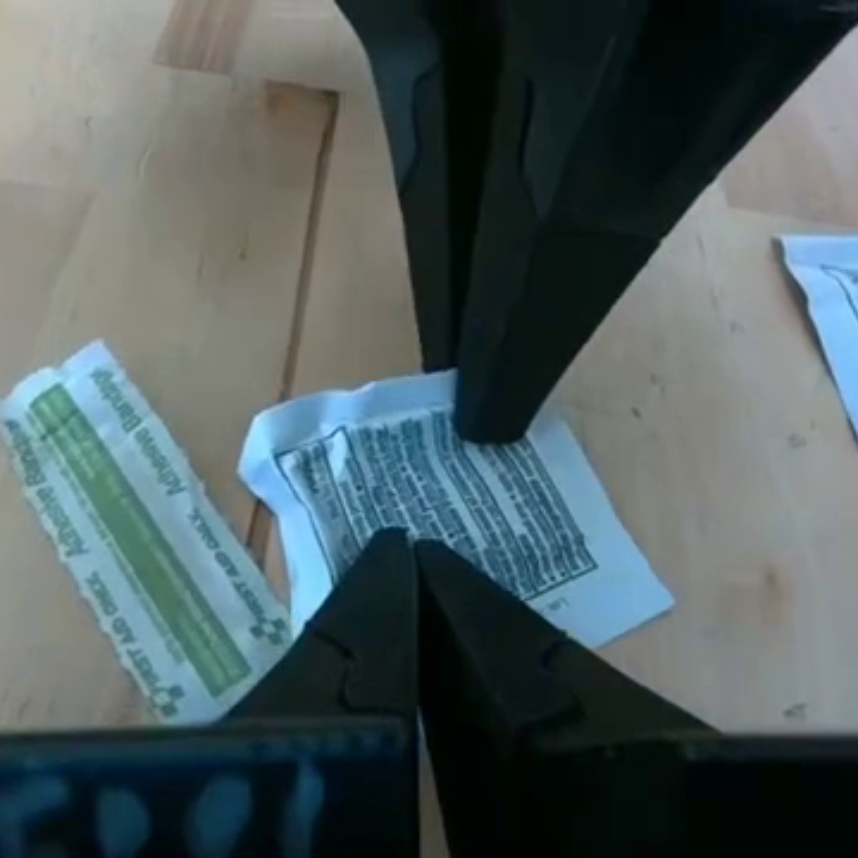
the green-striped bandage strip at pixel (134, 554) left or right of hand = Left.
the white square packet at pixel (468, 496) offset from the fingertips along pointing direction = 0.01 metres.
